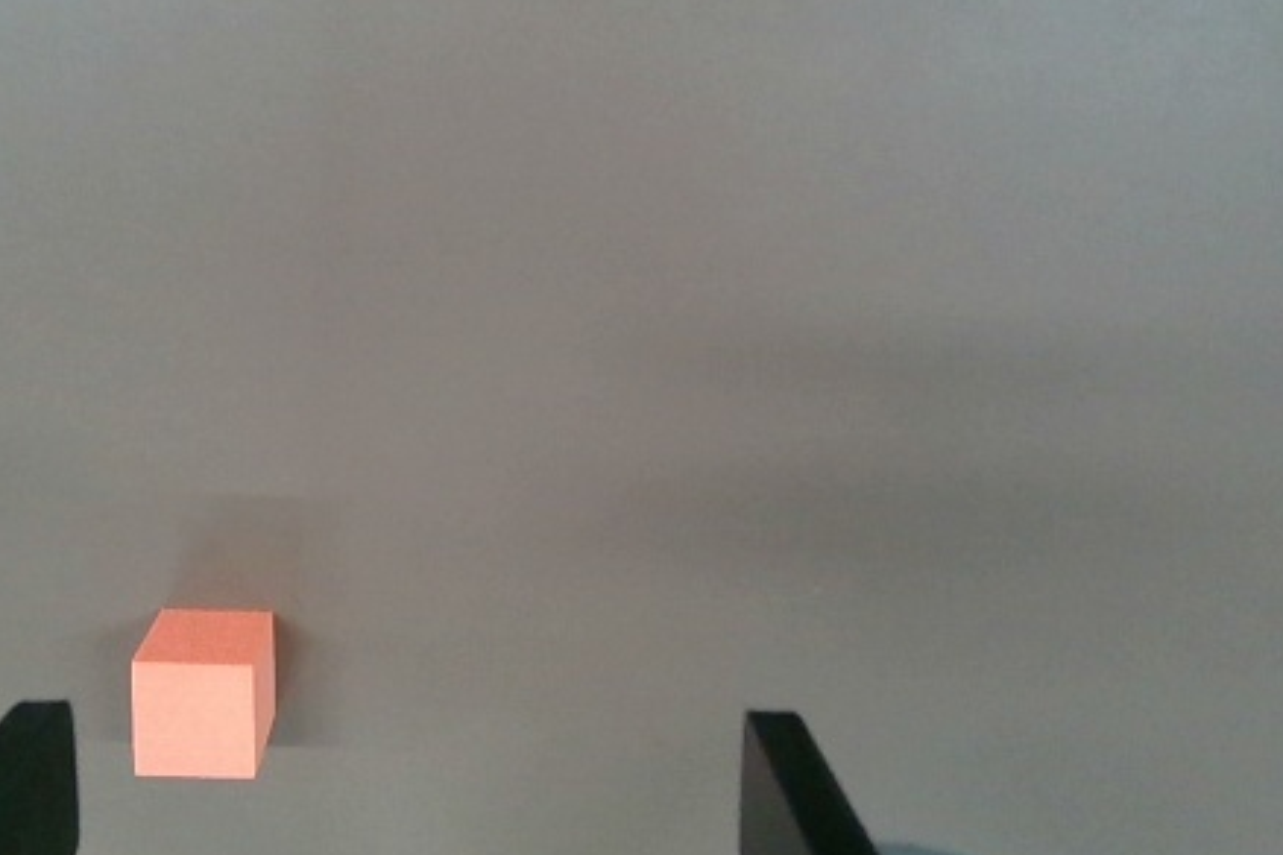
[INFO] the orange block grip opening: 6.9cm
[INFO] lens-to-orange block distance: 55.6cm
